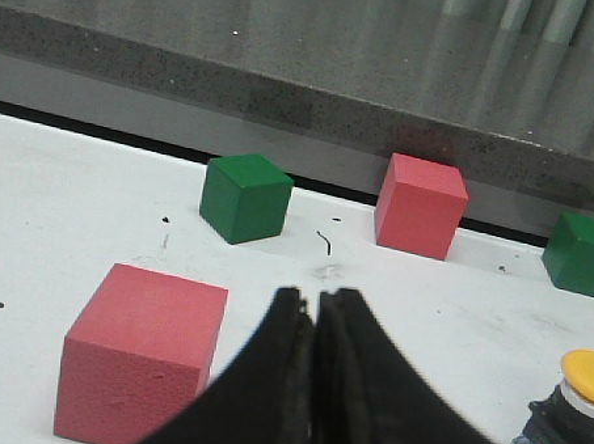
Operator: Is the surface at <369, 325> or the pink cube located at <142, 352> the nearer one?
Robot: the surface at <369, 325>
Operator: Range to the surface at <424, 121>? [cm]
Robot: 54.3 cm
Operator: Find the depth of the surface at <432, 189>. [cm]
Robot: 49.6 cm
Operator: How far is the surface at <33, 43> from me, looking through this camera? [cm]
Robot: 55.0 cm
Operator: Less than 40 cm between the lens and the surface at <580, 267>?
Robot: no
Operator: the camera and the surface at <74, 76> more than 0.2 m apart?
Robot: yes
